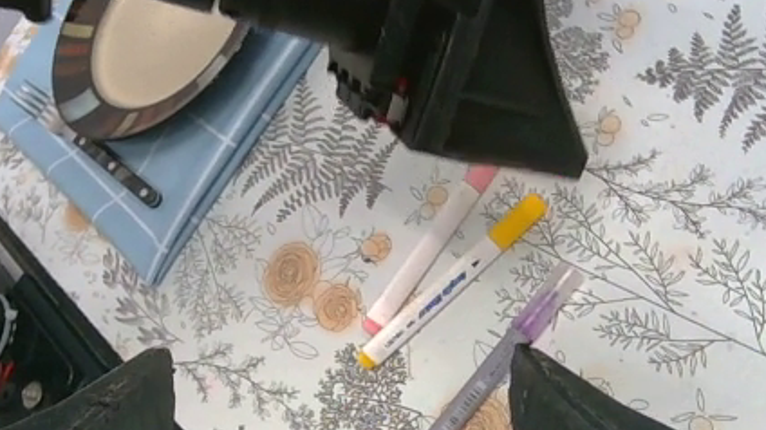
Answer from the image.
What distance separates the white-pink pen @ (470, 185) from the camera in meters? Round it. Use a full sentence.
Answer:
In camera coordinates, the white-pink pen @ (470, 185) has a depth of 0.37 meters.
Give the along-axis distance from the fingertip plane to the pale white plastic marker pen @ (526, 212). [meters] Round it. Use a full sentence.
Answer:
Measured along the approach axis, the fingertips are short of the pale white plastic marker pen @ (526, 212) by 0.17 meters.
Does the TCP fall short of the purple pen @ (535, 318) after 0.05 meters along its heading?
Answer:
Yes.
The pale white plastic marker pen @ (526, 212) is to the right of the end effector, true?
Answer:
Yes.
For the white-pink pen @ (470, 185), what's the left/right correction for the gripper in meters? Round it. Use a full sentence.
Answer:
To be in line with the white-pink pen @ (470, 185), the fingertips should slide 0.06 meters to the right.
